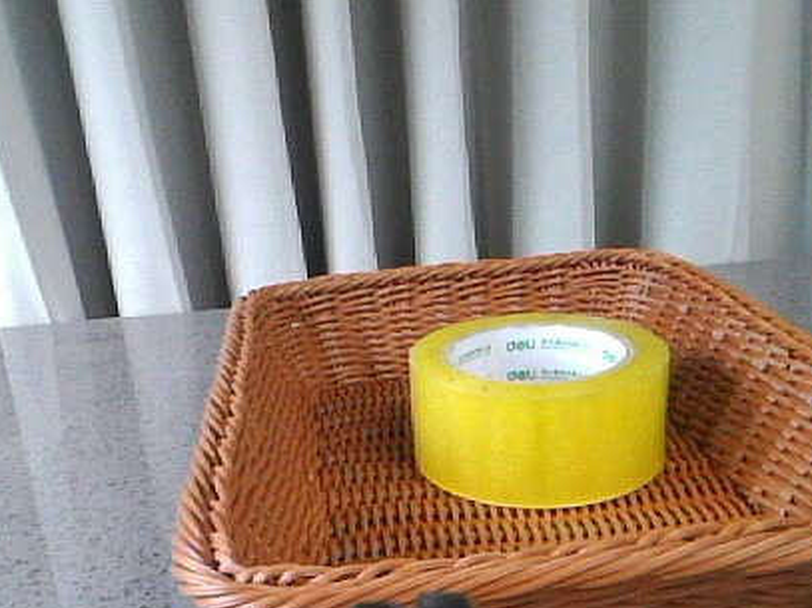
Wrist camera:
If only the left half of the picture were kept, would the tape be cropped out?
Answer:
Yes
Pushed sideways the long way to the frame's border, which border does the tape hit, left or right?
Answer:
Left
